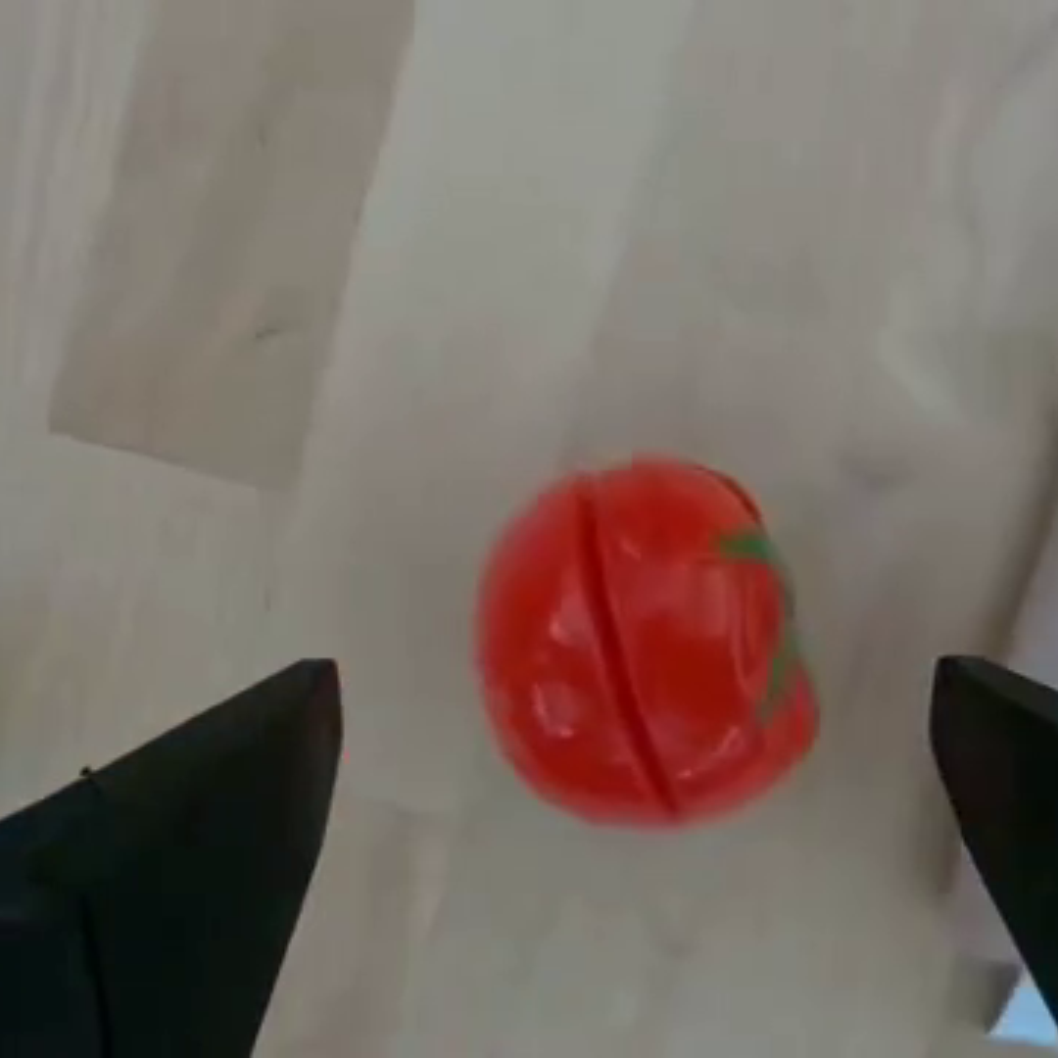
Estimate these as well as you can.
Question: Looking at this photo, what's the depth of the red tomato?
Answer: 0.122 meters

Question: The red tomato width?
Answer: 0.043 meters

